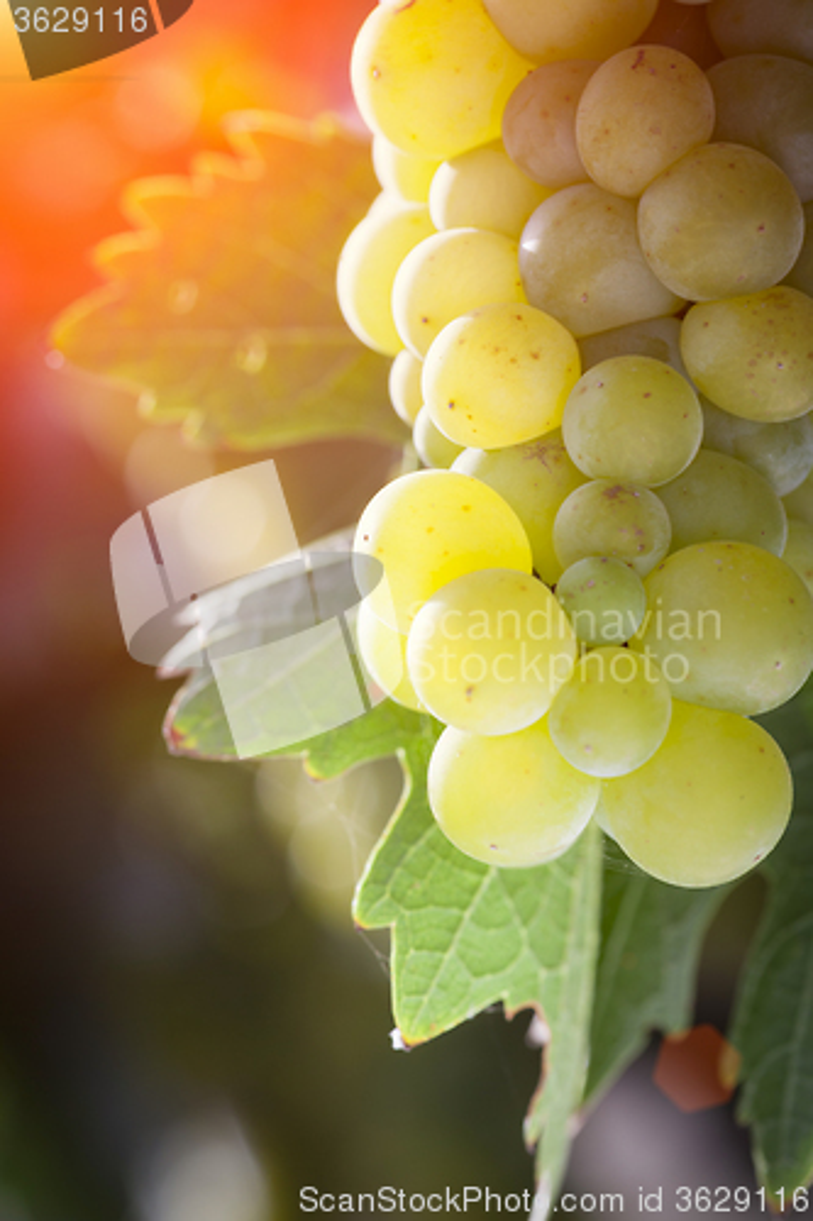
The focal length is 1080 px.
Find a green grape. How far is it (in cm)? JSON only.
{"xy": [701, 799], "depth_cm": 9.5}
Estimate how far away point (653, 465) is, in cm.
9.7
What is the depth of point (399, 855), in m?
0.13
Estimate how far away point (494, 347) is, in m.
0.10
